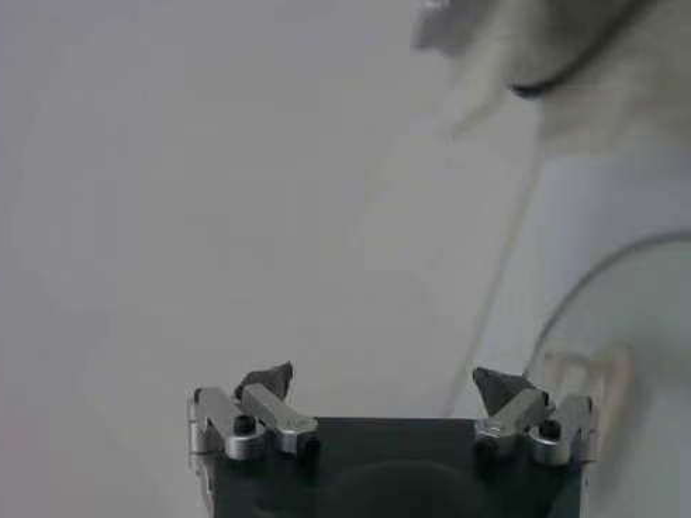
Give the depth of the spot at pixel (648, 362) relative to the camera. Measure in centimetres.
roughly 29.9 centimetres
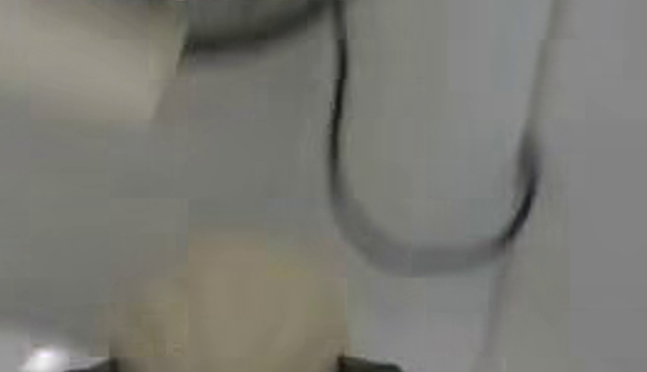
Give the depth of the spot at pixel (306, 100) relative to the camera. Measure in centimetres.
roughly 55.1 centimetres
